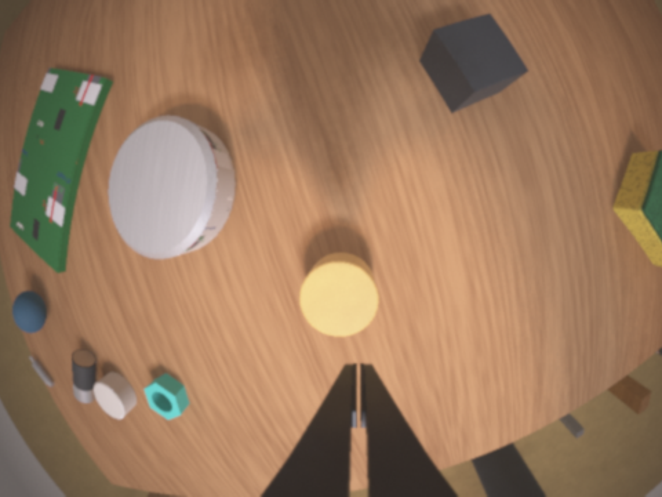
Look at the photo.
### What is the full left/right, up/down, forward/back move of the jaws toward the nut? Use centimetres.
14.3 cm left, 7.6 cm down, 7.2 cm forward

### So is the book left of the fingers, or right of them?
Left

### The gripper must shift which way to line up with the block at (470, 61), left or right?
Right

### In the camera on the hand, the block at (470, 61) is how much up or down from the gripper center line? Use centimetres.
13.5 cm up

